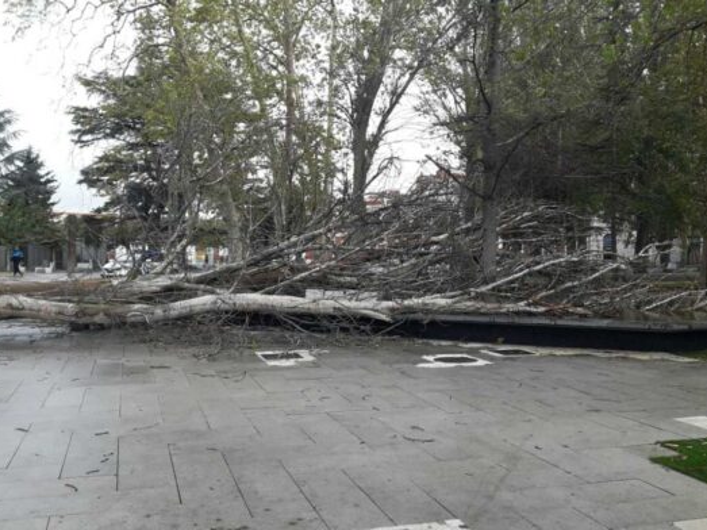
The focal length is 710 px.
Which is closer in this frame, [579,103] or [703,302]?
[579,103]

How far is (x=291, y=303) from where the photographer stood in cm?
1065

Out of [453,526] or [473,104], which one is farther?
[473,104]

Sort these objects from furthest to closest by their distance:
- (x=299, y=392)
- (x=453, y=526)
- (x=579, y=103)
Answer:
(x=579, y=103) → (x=299, y=392) → (x=453, y=526)

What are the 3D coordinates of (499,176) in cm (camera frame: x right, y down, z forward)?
(244, -148, 1191)

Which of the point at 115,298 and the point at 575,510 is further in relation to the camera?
the point at 115,298

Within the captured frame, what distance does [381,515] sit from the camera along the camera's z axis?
395cm

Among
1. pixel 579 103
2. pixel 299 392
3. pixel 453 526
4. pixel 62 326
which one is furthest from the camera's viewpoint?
pixel 62 326

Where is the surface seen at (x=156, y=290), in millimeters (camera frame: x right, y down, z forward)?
(-3123, 396, 11099)

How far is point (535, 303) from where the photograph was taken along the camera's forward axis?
11.3 meters

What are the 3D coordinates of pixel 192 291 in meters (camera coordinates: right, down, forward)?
(-2.60, 0.43, 11.37)

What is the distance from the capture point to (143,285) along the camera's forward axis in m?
11.1

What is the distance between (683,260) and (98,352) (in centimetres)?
3568

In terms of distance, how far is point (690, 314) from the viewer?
40.0ft

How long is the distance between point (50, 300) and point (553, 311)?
306 inches

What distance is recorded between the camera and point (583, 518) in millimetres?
3968

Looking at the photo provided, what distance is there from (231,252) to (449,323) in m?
4.57

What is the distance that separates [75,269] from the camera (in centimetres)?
1282

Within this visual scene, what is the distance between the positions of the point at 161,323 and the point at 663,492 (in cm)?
798

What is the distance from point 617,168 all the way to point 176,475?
16298 mm

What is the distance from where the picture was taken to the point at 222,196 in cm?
1495

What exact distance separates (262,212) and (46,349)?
6.53 metres

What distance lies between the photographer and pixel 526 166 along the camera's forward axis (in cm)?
1294
